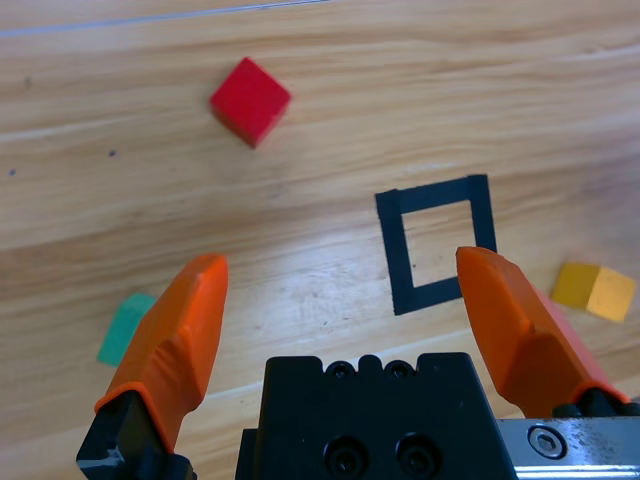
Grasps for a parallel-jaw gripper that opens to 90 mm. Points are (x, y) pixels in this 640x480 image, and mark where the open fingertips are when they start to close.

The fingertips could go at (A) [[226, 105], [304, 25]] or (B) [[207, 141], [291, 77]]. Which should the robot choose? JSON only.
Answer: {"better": "B", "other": "finger_hits_object"}

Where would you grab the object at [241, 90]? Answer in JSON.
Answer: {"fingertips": [[216, 81], [284, 138]]}

